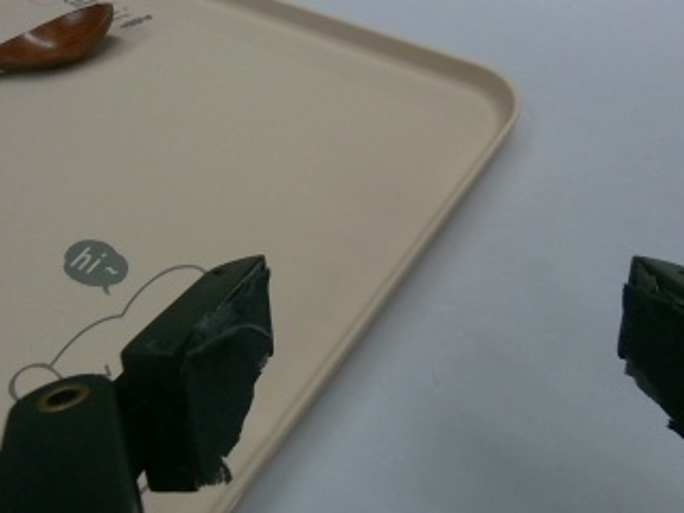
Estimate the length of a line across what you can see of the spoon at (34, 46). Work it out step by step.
Real span ≈ 2.2 cm
Edge pixels: (29, 33), (43, 67)
Span in the image = √((43 − 29)² + (67 − 33)²) = 37 px
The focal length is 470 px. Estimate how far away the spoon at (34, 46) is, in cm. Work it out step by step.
Depth = focal length × real span ÷ span in the image = 470 × 2.2 ÷ 37 = 27.9 cm
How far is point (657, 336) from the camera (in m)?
0.083
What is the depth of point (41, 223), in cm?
20.2
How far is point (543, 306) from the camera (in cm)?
17.3
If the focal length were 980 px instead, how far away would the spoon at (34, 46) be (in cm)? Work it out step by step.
Depth = focal length × real span ÷ span in the image = 980 × 2.2 ÷ 37 = 58.3 cm
